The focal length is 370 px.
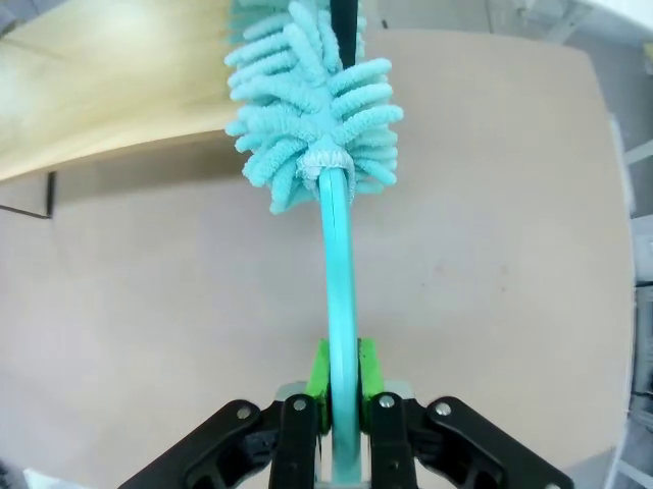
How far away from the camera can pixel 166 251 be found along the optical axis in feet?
1.309

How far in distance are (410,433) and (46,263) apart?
0.507 metres

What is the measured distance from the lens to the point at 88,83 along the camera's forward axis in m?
0.249

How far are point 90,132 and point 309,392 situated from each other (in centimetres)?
26.6

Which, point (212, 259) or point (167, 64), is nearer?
point (167, 64)

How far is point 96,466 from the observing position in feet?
1.245

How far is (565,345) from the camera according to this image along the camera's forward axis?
0.379m

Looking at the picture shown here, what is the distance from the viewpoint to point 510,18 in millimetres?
1313

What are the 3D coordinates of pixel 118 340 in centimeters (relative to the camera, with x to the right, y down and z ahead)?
(-25.1, 10.8, 39.3)

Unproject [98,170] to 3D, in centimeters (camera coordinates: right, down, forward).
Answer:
(-29.4, -10.6, 40.9)

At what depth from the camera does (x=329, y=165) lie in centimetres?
12.4

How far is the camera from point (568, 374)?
37.6 centimetres

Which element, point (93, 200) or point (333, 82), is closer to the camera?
point (333, 82)

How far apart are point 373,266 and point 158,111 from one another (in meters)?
0.261

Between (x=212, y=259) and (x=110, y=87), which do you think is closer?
(x=110, y=87)

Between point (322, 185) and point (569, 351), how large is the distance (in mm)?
423

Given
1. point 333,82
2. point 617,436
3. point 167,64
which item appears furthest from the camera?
point 617,436

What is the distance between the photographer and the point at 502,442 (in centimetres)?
8.2

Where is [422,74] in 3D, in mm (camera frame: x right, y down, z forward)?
(120, -217, 404)

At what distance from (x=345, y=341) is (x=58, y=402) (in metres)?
0.497

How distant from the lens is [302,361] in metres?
0.387

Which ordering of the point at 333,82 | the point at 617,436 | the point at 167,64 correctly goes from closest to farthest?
the point at 333,82
the point at 167,64
the point at 617,436

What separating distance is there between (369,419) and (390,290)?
296mm
